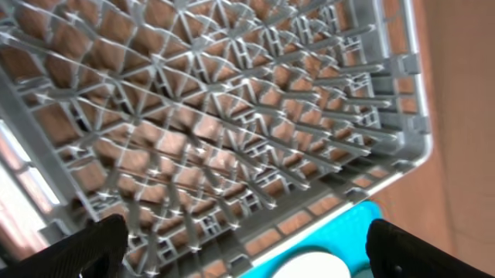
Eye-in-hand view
Q1. Which direction, up or down in its own view, must the hand go to point right at the grey dish rack located at (246,42)?
A1. up

Q2. Can you tell how far the grey dish rack located at (246,42) is from the camera?
A2. 347 mm

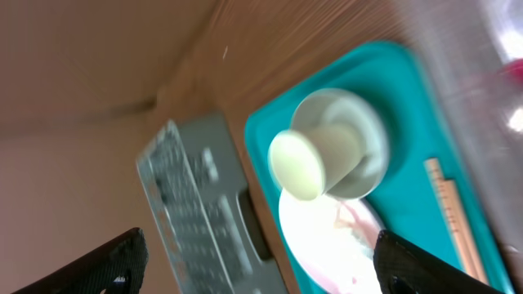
Q3. Which direction, up or down in its own view, must the hand go to point right at the teal tray located at (377,72)?
A3. up

Q4. Can you tell how far the teal tray located at (377,72) is from the camera?
A4. 270 mm

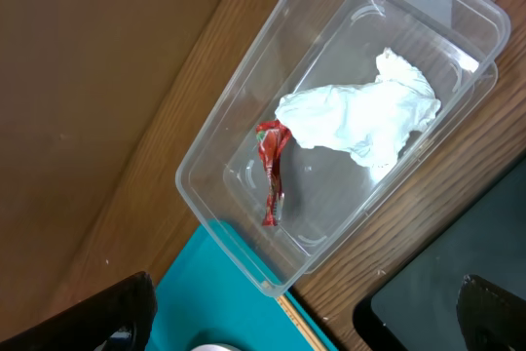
Q5. Can you tell how far the red wrapper located at (272,132) is from the camera?
A5. 398 mm

